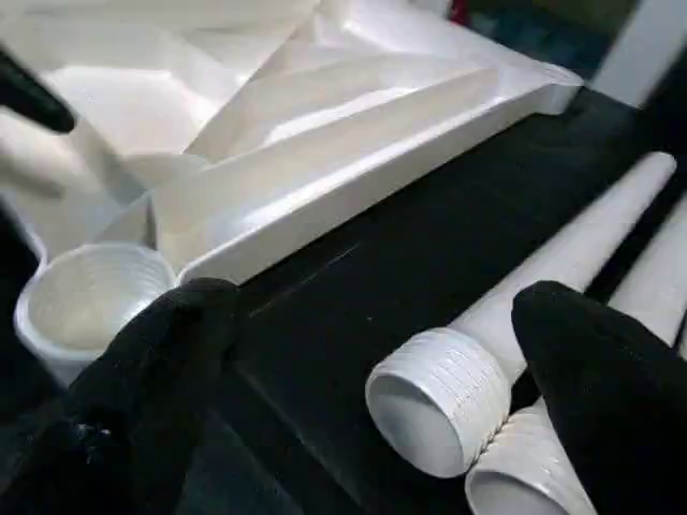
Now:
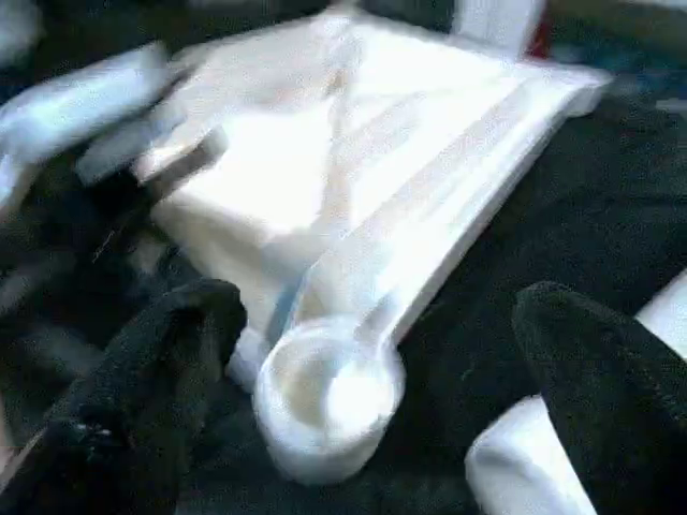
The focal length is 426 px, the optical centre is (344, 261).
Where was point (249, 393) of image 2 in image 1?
hidden
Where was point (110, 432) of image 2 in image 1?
on the gripper
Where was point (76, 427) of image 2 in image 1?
on the gripper
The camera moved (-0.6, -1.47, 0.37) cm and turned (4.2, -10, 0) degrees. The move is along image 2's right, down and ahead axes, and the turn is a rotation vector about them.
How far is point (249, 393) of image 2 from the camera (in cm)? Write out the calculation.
In image 1: hidden, so can't triangulate
Depth ≈ 21.3 cm
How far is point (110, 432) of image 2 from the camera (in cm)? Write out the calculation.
In image 1: it moves with the camera, so can't triangulate
Depth ≈ 5.6 cm
